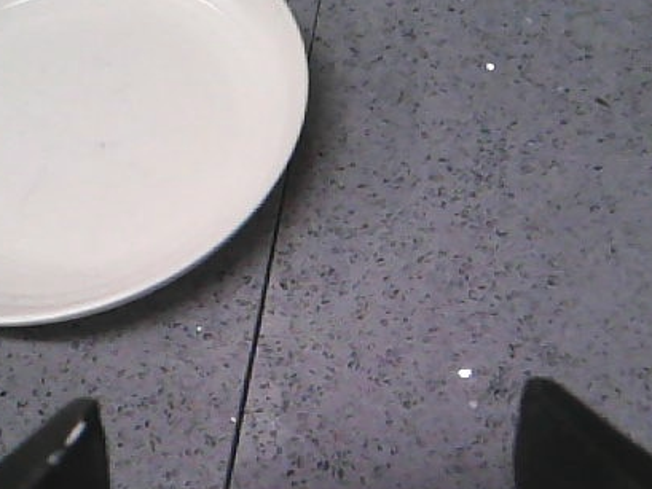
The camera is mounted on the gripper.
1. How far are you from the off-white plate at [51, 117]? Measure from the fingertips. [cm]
25.2 centimetres
